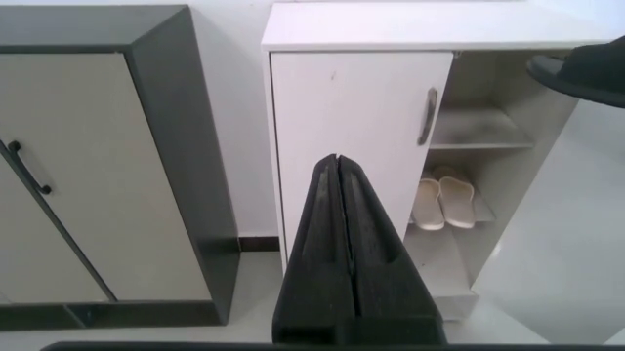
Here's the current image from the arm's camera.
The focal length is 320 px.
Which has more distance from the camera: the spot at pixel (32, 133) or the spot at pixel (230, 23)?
the spot at pixel (230, 23)

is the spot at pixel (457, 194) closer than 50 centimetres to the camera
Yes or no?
no

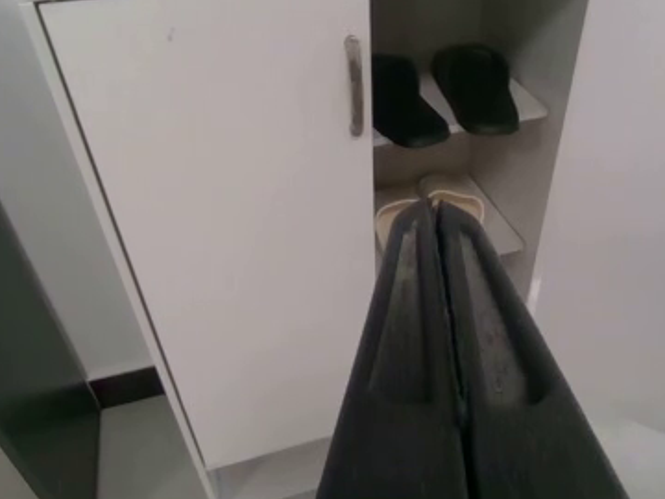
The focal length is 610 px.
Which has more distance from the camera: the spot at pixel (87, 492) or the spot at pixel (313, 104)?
the spot at pixel (87, 492)

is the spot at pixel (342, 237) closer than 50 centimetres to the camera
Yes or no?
no

